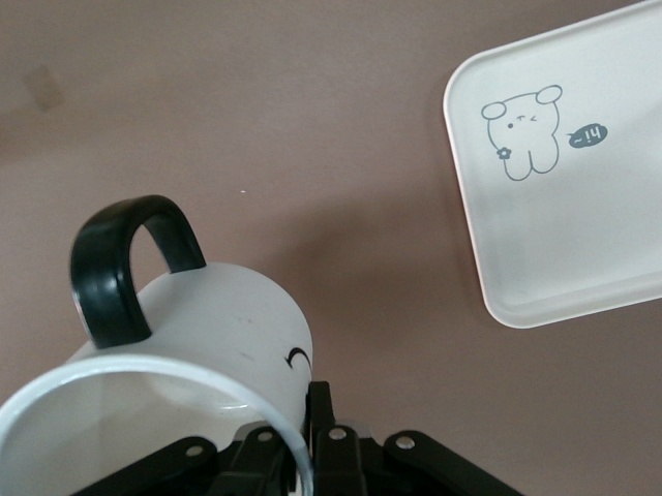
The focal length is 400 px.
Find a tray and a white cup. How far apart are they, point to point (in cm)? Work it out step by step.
Tray: at (579, 239), depth ≈ 32.2 cm
White cup: at (207, 331), depth ≈ 12.0 cm
Gap in the image plane ≈ 23.9 cm
Depth gap = 32.2 − 12.0 = 20.2 cm
Straight-line distance = √(gap in the image plane² + depth gap²) = √(23.9² + 20.2²) = 31.3 cm
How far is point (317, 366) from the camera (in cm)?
36.4
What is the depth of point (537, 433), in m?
0.371
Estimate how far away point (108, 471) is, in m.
0.150
